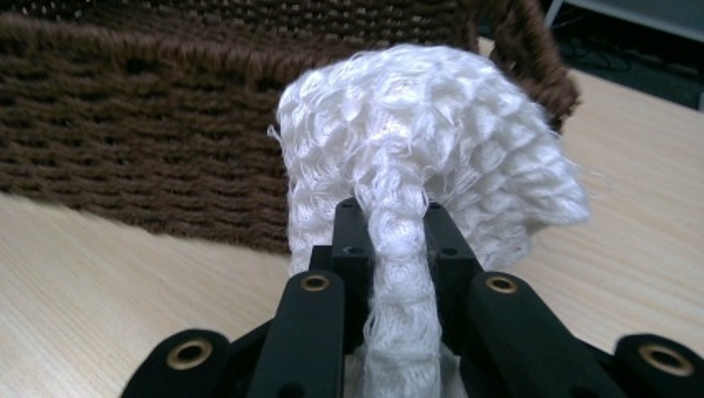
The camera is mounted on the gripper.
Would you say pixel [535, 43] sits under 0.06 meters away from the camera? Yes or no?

no

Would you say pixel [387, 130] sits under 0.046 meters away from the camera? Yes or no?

no

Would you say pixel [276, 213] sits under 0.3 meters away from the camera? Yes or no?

yes

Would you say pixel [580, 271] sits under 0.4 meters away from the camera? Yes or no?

yes

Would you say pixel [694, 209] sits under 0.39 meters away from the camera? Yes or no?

yes

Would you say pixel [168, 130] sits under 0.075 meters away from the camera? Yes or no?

no

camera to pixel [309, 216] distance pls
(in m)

0.119

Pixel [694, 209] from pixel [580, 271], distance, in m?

0.125

